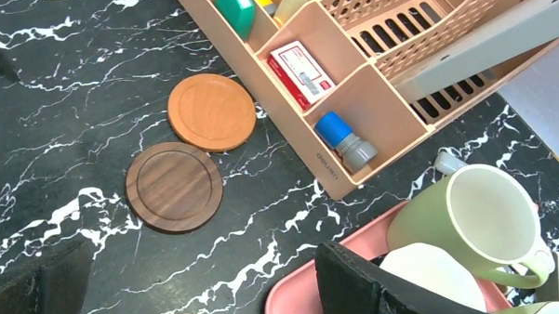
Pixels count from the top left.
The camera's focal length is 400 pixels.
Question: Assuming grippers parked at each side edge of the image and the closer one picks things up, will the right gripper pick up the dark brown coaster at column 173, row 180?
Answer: No.

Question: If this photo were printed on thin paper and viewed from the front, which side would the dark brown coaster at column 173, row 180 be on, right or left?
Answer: Left.

